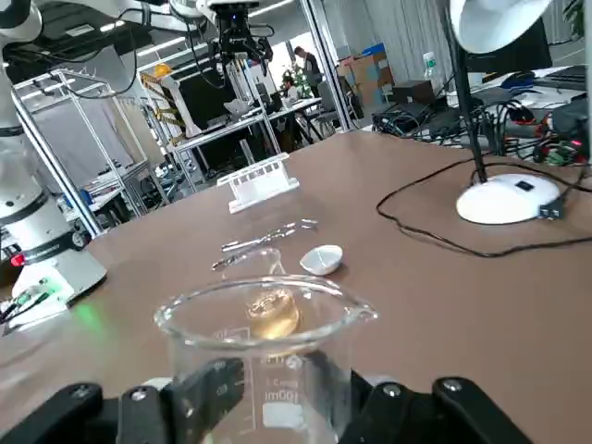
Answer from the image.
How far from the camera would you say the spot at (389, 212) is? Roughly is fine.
about 0.68 metres
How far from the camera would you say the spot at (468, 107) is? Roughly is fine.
about 0.55 metres
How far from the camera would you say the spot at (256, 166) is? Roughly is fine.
about 1.04 metres
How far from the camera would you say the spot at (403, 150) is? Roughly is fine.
about 1.01 metres
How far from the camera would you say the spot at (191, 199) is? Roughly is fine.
about 1.44 metres
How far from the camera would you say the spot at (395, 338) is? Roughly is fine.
about 0.39 metres
